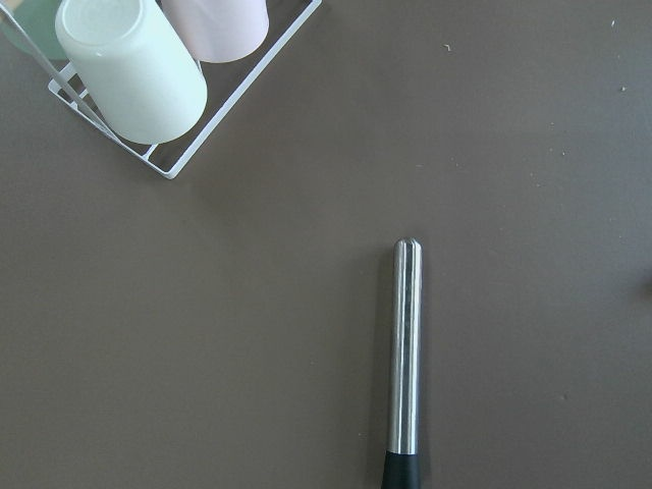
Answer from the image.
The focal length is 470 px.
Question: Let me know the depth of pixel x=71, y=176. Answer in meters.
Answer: 0.408 m

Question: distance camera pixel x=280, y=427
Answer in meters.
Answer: 0.385 m

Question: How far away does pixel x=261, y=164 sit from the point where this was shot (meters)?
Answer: 0.422 m

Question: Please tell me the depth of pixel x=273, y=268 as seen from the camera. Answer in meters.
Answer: 0.407 m

